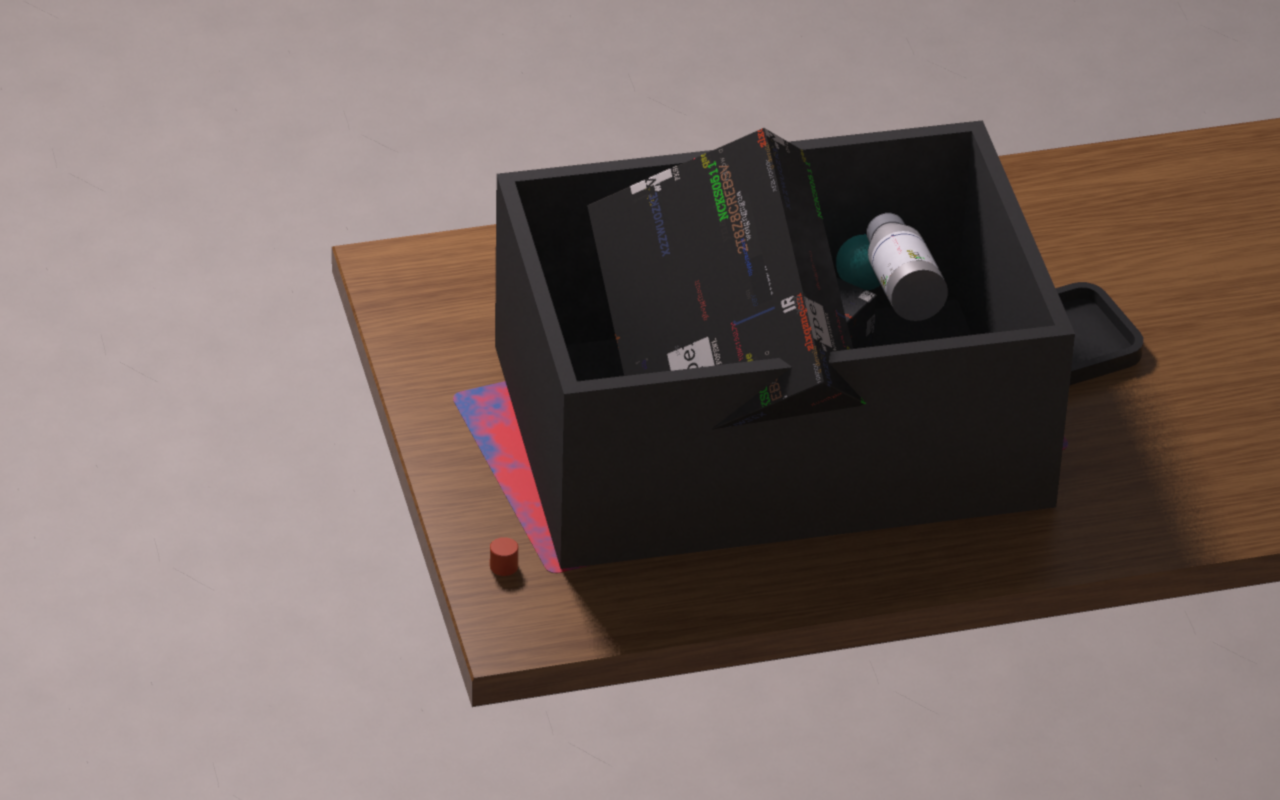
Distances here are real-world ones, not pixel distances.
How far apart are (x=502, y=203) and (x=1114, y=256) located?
1.754 feet

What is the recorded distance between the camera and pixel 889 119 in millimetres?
5253

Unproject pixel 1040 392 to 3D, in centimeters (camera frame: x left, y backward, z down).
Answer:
(-29.4, -364.2, -0.6)

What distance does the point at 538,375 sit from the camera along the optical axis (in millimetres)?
3651

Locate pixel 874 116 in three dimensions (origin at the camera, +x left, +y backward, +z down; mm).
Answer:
(-249, -5256, -301)

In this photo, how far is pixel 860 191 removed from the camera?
12.497 ft

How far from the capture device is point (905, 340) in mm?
3862

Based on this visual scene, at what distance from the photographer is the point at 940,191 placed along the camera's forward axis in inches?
150.63

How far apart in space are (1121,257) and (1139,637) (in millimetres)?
782

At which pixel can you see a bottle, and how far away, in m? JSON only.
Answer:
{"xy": [905, 268], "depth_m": 3.693}

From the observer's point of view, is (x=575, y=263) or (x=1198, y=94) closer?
(x=575, y=263)

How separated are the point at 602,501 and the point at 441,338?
0.293 metres

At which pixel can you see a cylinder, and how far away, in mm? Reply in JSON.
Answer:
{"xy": [504, 556], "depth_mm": 3636}

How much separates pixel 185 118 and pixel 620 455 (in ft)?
5.660

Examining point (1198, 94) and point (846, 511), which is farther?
point (1198, 94)

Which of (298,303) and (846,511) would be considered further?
(298,303)

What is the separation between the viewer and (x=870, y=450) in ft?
11.957

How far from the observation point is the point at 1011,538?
3.696m

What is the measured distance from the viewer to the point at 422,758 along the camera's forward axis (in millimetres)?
4506
